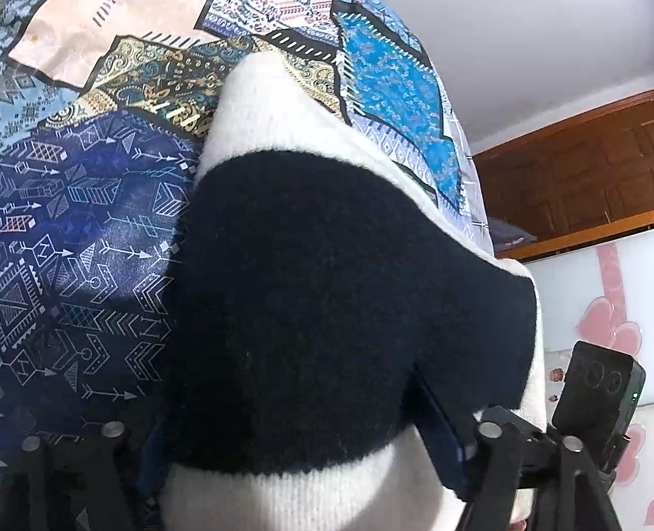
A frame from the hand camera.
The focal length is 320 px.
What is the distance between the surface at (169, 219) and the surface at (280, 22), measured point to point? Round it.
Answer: approx. 0.30 metres
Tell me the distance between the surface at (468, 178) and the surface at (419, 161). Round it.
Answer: approx. 0.32 metres
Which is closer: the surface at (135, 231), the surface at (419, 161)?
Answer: the surface at (135, 231)
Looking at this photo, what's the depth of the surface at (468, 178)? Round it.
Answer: approx. 0.56 metres
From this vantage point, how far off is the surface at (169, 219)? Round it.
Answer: approx. 0.12 metres
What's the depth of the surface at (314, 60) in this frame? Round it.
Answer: approx. 0.28 metres
